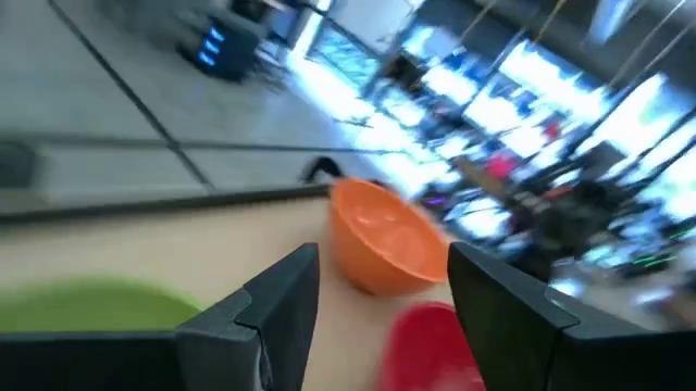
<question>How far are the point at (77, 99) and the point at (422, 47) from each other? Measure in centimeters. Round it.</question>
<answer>About 346 cm</answer>
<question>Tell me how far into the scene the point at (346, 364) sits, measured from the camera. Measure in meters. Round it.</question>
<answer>About 0.40 m</answer>
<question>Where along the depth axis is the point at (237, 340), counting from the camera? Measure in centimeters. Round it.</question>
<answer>About 5 cm</answer>
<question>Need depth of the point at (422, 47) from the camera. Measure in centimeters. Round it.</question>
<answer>About 419 cm</answer>
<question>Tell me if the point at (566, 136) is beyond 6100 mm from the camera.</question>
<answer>No</answer>
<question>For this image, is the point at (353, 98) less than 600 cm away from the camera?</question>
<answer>Yes</answer>
